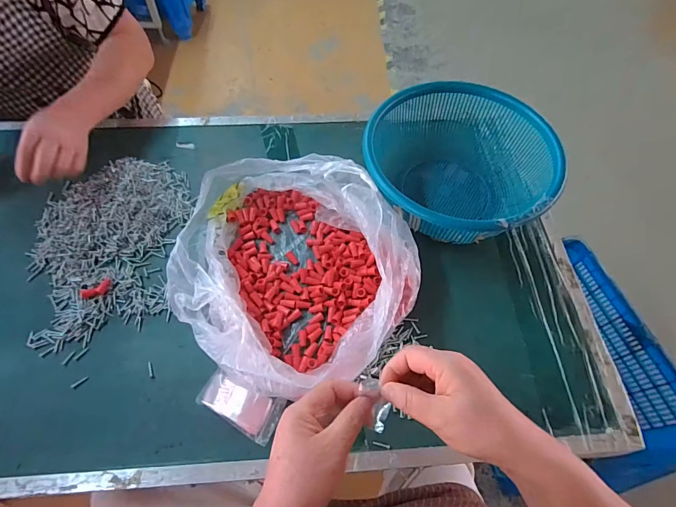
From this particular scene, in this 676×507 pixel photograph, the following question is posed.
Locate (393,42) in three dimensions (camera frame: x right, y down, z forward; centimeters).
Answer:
(31.3, -120.3, 223.0)

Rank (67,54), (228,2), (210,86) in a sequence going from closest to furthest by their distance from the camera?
(67,54), (210,86), (228,2)

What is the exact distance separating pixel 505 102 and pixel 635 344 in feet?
2.728

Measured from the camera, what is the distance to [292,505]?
0.273 metres

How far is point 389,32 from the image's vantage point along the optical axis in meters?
2.276

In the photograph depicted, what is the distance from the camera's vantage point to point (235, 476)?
1.429ft

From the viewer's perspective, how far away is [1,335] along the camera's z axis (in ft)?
1.636

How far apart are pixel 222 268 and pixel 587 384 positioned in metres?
0.510

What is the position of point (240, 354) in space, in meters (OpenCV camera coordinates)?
(-0.108, 0.112, 0.418)

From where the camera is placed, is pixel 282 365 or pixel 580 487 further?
pixel 282 365

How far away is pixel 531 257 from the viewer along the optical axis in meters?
0.603

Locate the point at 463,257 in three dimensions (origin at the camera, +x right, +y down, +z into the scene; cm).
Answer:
(19.4, 0.6, 59.3)

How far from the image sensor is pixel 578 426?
18.91 inches

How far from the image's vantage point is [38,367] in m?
0.483

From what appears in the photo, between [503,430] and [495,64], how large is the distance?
2263mm

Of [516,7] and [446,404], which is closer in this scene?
[446,404]

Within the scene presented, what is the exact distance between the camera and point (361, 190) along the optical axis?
1.780 ft

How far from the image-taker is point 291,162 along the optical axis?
1.983 feet

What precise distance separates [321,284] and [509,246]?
1.002 feet

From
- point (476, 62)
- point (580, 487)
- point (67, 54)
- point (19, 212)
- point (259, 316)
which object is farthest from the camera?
point (476, 62)

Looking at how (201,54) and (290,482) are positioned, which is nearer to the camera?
(290,482)

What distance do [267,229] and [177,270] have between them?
159 mm

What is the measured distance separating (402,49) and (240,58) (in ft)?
2.970
